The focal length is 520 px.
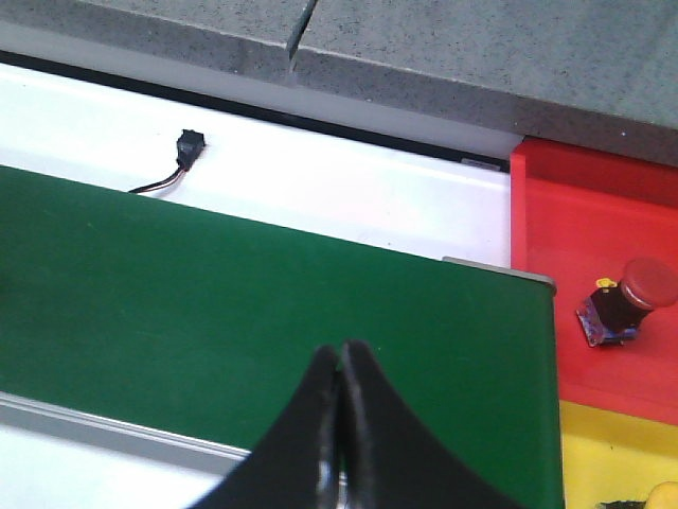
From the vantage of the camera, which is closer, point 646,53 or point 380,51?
point 380,51

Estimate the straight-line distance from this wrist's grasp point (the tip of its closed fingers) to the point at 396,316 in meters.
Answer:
0.214

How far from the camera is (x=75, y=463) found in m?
0.325

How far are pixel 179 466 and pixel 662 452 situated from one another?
0.319 metres

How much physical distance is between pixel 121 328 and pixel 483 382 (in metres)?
0.216

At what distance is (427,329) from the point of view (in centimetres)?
32.5

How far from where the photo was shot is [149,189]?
1.476 ft

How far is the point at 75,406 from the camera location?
0.921ft

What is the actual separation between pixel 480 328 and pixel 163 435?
195mm

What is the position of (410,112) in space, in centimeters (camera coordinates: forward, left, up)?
(48.5, -6.4, 12.2)

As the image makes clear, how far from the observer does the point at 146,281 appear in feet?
1.074

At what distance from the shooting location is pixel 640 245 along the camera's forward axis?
470 mm

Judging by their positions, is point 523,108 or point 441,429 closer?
point 441,429

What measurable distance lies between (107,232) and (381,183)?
244 millimetres

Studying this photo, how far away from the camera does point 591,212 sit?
19.16 inches

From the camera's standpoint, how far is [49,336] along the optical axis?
0.989ft

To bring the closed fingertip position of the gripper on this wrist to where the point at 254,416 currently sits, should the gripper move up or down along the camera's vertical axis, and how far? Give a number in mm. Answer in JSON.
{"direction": "down", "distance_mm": 63}

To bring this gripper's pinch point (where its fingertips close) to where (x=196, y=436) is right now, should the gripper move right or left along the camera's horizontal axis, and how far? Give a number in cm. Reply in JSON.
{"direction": "left", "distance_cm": 7.8}

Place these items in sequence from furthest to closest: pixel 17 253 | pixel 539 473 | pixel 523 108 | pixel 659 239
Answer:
pixel 659 239
pixel 523 108
pixel 17 253
pixel 539 473

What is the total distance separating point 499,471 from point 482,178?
29.3cm

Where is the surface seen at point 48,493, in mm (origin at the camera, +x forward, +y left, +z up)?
(313, 176, -150)

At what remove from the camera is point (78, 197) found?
0.360m

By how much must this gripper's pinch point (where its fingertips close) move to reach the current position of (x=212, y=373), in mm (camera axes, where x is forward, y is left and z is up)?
(180, 75, -42)

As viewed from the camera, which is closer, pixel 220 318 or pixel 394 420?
pixel 394 420

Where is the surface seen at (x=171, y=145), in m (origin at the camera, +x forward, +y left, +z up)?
(0.492, 0.162, 0.092)

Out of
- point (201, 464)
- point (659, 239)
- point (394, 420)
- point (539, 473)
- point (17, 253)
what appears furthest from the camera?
point (659, 239)

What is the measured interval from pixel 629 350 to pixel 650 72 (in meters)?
0.250
